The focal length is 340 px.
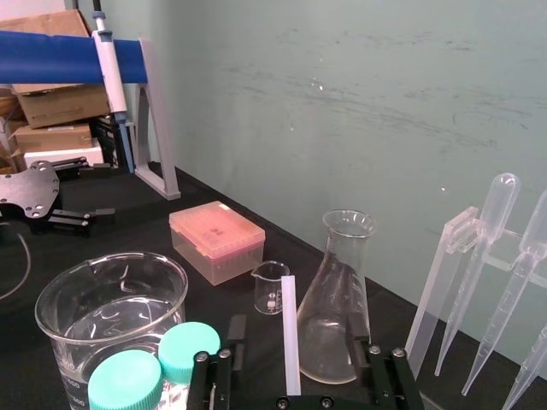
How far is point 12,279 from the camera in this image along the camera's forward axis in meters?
0.406

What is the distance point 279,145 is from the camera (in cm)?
91.3

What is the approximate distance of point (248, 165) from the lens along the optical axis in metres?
1.048

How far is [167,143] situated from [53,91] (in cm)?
132.4

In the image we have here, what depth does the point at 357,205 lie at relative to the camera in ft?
2.526

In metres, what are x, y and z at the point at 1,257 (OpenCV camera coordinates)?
(-0.367, 0.063, 0.443)

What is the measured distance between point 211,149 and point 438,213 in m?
0.805

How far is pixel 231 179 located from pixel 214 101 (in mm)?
262

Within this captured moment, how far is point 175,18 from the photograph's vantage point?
1140 millimetres

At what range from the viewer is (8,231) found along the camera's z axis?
503 millimetres

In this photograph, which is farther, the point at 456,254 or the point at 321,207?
the point at 321,207

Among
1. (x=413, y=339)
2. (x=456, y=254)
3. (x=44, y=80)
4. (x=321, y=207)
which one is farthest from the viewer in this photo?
(x=321, y=207)

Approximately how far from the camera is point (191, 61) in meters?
1.137

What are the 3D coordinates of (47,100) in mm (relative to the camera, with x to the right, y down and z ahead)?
(-1062, -511, 1543)

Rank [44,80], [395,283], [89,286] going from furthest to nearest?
[395,283]
[44,80]
[89,286]

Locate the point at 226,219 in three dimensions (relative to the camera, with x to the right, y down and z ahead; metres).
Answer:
(-0.069, 0.013, 0.468)

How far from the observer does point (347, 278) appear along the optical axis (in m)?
0.281

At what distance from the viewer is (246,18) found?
2.884 feet

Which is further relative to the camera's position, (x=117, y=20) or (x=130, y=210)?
(x=117, y=20)

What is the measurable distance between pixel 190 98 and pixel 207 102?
0.383 ft

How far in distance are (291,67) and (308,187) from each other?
0.298 metres

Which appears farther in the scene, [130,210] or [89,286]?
[130,210]

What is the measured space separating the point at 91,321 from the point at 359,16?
0.675m
